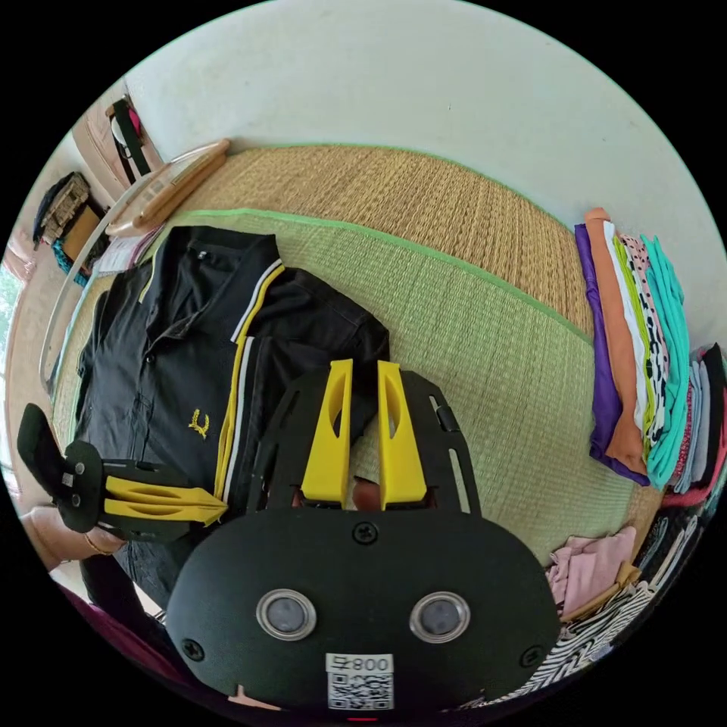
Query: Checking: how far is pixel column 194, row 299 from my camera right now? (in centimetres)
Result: 19.7cm
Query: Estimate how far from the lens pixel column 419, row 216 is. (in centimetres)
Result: 22.2cm
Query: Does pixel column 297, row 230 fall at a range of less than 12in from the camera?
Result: Yes
